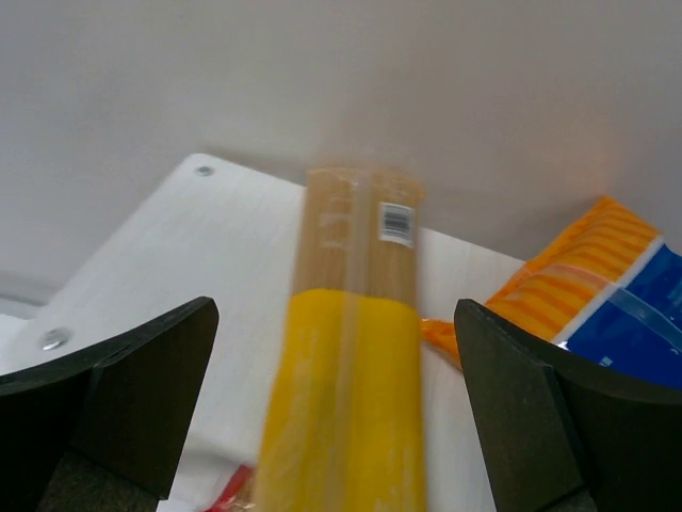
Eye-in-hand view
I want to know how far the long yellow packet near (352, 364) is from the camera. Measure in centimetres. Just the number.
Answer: 21.1
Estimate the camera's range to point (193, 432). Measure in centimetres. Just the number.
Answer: 20.4
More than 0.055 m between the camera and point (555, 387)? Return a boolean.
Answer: true
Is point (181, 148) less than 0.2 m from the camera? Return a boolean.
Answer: false
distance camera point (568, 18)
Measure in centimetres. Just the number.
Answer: 21.9
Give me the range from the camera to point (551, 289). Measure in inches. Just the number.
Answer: 9.4
